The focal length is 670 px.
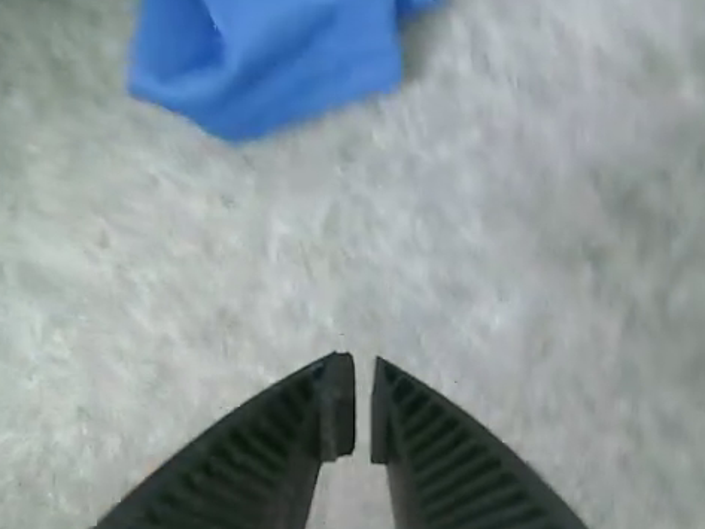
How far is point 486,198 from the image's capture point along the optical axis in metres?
0.22

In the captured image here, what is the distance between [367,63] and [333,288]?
7.4 cm

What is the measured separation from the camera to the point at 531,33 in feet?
0.68

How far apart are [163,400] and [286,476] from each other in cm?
14.8

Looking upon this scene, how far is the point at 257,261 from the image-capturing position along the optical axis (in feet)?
0.74

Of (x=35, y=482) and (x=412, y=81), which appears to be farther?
(x=35, y=482)

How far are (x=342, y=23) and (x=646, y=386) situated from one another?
16.3 cm

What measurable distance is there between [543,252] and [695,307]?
5.9 cm

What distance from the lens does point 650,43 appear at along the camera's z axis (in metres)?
0.21

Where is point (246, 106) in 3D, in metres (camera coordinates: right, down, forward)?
(-0.032, -0.048, 0.206)

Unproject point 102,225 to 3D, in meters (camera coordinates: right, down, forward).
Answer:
(-0.081, -0.013, 0.224)

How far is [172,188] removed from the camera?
0.22 meters

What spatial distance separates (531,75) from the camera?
21.1 cm

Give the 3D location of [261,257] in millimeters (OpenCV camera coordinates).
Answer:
(-30, -2, 226)

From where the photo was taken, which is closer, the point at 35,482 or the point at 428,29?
the point at 428,29

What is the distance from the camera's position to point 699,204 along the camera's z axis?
0.22m

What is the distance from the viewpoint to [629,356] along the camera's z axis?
0.769 feet

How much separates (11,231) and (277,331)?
0.09 meters

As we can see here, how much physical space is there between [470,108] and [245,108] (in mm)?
71

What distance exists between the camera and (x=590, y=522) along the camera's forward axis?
0.822 feet

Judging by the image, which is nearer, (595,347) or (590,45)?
(590,45)
